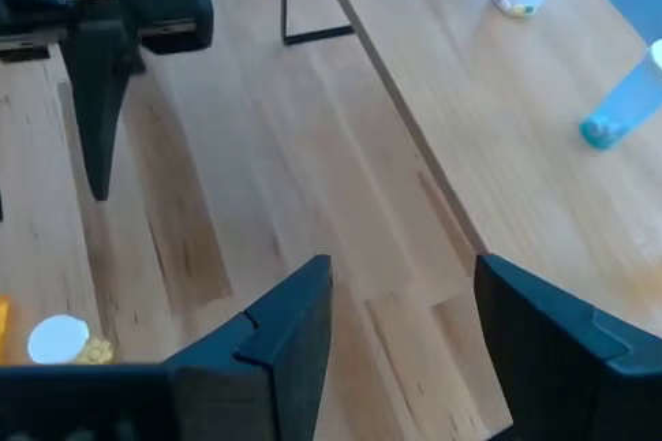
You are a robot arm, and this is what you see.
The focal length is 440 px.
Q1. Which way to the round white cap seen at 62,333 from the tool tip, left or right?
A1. left

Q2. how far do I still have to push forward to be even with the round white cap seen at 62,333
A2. 100 millimeters

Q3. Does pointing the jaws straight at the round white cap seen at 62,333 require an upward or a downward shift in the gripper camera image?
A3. down

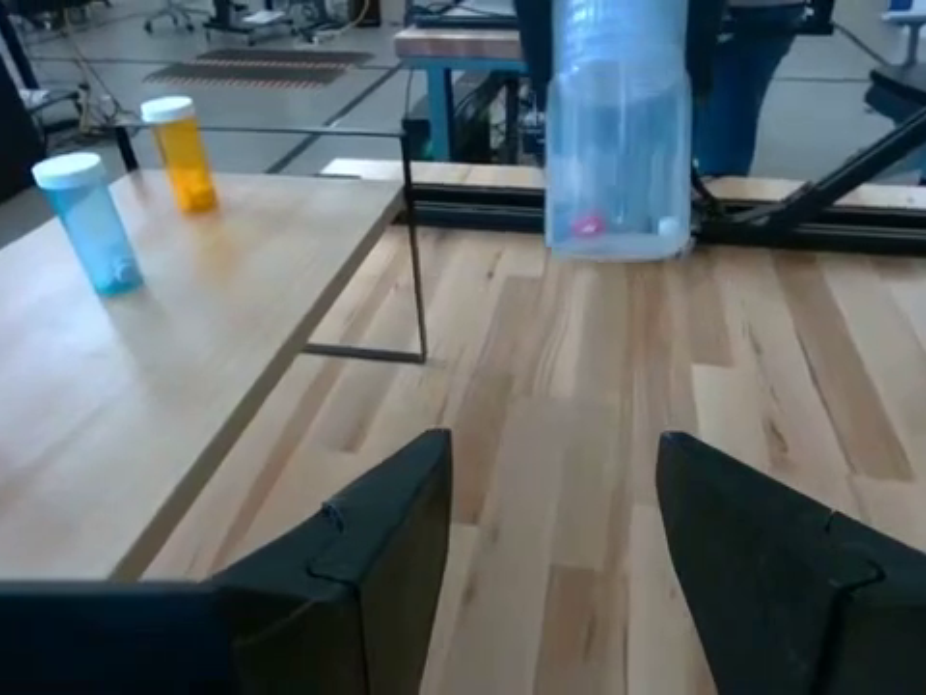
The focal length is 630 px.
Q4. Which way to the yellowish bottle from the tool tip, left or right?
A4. left

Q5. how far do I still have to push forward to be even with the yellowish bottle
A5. 268 millimeters

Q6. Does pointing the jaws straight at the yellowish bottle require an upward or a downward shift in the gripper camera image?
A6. up

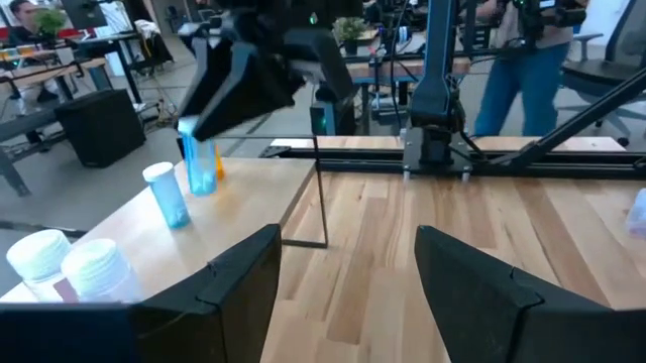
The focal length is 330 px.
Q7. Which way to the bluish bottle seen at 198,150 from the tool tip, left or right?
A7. left

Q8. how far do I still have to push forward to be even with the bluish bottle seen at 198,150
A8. 165 millimeters

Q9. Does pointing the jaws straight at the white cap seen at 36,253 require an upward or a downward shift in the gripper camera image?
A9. down

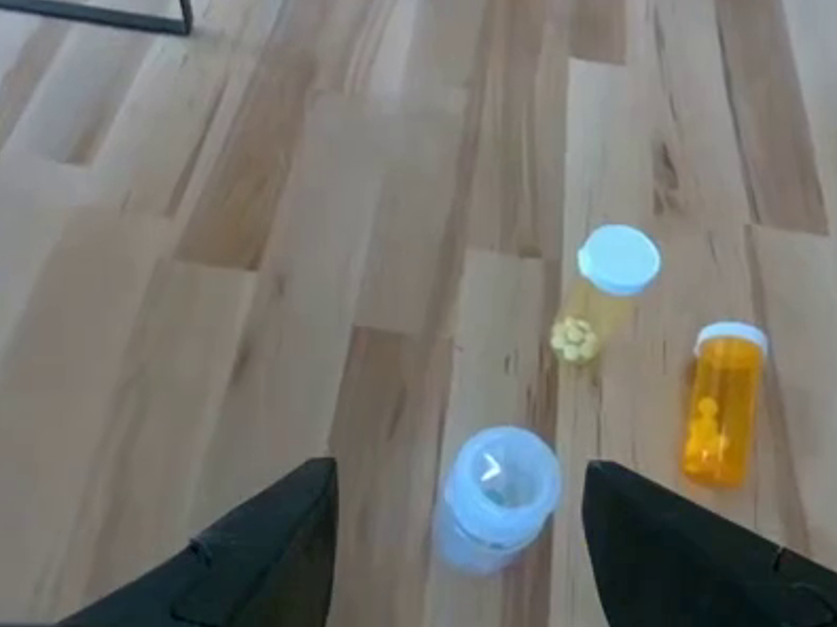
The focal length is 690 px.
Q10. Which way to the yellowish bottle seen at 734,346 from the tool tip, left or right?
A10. right

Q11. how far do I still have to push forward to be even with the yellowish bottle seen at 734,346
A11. 164 millimeters

